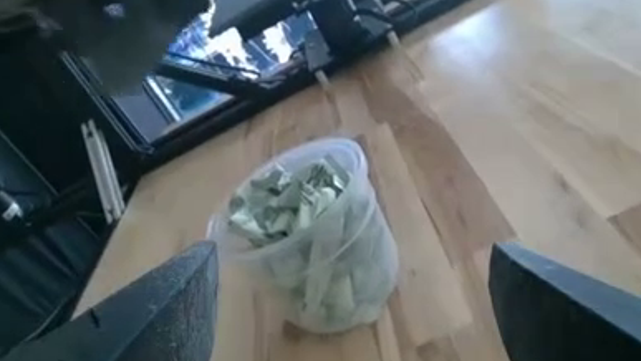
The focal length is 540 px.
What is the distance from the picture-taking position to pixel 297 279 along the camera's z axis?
0.957ft

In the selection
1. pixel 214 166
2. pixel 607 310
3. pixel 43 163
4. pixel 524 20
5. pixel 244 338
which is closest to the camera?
pixel 607 310

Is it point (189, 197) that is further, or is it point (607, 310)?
point (189, 197)

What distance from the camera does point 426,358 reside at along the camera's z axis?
28.5cm

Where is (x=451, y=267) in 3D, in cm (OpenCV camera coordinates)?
(7.9, 5.3, 33.0)

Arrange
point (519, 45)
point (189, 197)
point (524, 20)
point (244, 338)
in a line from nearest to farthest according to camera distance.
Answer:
point (244, 338), point (519, 45), point (524, 20), point (189, 197)

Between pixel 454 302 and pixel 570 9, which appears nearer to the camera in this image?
pixel 454 302

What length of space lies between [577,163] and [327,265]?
0.595 ft

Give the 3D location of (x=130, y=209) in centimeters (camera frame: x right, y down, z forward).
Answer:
(-24.7, 3.7, 69.3)

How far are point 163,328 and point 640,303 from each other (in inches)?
2.71

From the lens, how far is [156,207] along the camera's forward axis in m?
0.65

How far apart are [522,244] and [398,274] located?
0.08 m

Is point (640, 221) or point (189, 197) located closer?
point (640, 221)

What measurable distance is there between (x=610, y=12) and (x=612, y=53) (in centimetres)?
8.4

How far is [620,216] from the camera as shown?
0.30 meters

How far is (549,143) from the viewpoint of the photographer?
1.246ft

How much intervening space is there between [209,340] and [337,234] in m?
0.18

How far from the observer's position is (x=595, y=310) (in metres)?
0.08

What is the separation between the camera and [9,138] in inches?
73.88

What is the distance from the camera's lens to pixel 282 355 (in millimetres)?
339

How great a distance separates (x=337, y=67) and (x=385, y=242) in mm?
454

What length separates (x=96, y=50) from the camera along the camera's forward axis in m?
0.24

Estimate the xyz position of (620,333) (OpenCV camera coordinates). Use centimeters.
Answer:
(3.8, 2.0, 7.0)
